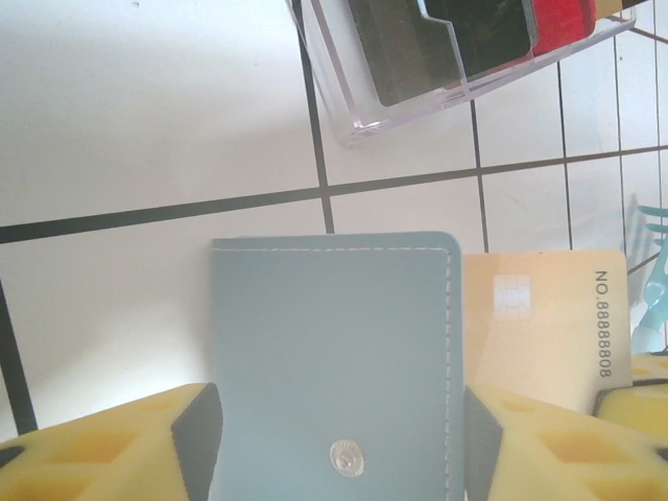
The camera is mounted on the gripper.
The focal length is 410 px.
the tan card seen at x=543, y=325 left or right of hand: right
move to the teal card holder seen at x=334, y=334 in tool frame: 0.0 inches left; 0.6 inches up; 0.3 inches forward
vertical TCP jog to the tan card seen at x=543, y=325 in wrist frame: 0.6 inches up
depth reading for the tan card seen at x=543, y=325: 3.7 inches
